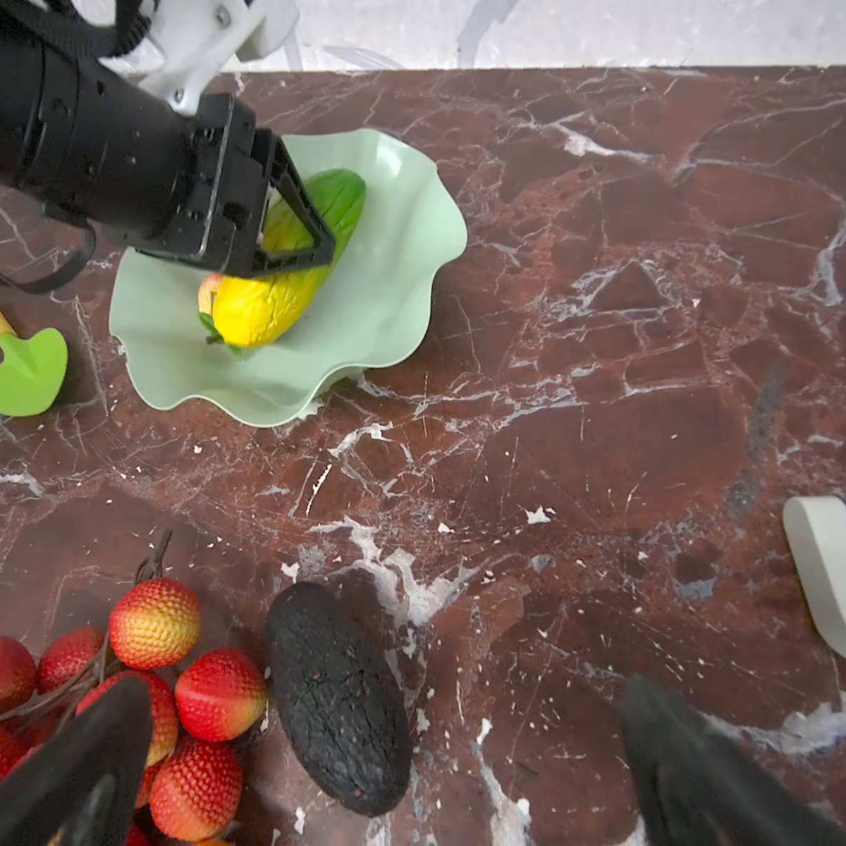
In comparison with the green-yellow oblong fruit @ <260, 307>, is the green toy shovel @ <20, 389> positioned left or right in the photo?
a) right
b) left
b
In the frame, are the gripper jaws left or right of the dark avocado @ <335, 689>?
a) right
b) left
a
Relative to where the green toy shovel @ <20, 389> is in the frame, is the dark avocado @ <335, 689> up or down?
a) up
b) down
b
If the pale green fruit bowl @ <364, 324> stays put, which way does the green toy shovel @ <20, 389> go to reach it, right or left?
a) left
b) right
b
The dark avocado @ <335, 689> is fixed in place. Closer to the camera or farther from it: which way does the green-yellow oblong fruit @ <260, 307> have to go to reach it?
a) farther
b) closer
b
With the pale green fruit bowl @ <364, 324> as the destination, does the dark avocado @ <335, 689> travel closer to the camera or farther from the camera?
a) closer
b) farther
b
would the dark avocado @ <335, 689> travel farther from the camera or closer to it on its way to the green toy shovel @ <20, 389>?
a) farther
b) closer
a
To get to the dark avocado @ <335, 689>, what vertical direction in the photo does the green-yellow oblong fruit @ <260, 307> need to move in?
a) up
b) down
b
